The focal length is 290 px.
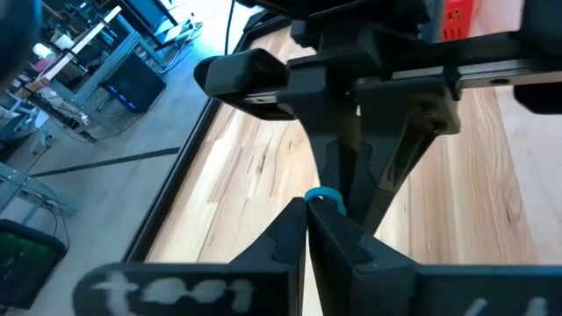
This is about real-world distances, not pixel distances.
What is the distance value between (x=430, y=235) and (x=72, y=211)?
10.422 feet

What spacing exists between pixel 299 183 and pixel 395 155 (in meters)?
0.209

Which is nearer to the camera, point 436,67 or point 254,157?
point 436,67

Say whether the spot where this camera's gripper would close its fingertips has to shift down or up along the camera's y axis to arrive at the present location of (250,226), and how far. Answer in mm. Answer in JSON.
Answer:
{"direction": "down", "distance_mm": 54}

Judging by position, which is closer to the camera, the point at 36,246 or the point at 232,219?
the point at 232,219

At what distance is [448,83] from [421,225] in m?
0.162

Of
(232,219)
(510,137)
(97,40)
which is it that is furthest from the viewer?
(97,40)

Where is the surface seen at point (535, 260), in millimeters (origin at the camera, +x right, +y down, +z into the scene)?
(164, 64, 183)

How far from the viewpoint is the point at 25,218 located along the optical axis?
2.519 metres

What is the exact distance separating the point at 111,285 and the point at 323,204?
73mm

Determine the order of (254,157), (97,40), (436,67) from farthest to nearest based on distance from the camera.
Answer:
(97,40), (254,157), (436,67)

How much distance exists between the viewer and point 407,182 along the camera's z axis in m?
0.258

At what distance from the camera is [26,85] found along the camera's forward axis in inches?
111.18

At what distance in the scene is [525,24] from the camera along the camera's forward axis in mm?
83

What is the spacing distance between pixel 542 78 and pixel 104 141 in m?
3.858

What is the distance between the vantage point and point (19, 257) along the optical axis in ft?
6.634

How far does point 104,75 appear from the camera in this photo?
9.831 ft

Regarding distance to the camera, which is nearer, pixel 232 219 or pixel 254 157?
pixel 232 219

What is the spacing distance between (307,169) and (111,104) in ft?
12.271

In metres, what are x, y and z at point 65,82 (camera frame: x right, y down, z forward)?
(-2.280, -0.834, 2.951)

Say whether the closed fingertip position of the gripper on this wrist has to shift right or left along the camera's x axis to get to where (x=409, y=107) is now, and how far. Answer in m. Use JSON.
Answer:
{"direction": "right", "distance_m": 0.037}

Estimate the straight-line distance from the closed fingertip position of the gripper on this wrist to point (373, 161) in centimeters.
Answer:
3.3

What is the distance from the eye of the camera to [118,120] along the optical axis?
342.4 centimetres

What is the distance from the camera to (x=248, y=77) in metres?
0.151

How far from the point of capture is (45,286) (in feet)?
6.869

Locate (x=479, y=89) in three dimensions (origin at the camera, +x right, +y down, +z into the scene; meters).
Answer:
(0.194, -0.071, 0.278)

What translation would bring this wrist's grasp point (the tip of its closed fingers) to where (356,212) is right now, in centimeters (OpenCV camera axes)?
(2.1, 0.3, 1.0)
